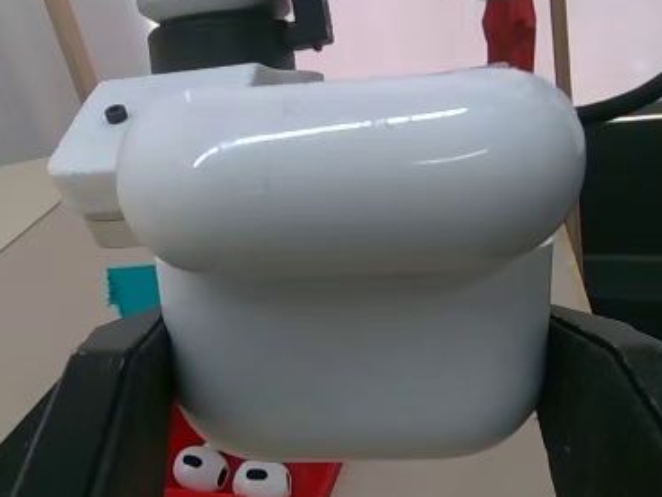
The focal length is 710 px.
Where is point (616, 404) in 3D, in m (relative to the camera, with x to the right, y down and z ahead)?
(0.029, 0.016, 0.074)

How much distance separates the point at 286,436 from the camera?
0.299 feet

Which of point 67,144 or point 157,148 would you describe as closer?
point 157,148

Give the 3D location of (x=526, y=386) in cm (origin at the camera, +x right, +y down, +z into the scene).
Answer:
(2.4, 1.7, 8.9)

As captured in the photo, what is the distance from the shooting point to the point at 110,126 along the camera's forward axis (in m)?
0.174

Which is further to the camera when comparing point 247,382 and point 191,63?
point 191,63

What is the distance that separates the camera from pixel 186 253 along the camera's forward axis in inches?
3.08

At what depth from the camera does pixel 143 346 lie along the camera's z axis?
82 millimetres

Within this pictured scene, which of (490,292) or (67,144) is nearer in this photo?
(490,292)

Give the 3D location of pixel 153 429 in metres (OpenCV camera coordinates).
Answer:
(-0.021, 0.021, 0.082)

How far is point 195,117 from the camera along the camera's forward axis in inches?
3.01

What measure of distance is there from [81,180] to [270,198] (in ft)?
0.320

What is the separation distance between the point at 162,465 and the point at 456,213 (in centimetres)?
4.7

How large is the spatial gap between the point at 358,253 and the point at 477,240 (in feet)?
0.041

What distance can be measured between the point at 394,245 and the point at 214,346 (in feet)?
0.090

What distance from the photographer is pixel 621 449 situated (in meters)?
0.072

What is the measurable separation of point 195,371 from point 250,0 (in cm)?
15.3

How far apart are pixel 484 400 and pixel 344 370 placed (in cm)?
1.8

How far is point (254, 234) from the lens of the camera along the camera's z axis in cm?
7.6

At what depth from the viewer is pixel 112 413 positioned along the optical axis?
6.8 cm

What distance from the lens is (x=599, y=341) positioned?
0.263ft
